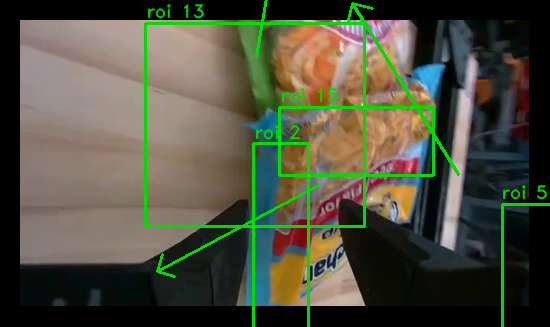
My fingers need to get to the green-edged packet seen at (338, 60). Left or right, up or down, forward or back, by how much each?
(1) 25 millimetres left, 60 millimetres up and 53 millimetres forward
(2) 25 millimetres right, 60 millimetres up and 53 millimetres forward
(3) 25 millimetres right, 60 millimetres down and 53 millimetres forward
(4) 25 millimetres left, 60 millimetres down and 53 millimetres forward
(2) 25 millimetres right, 60 millimetres up and 53 millimetres forward

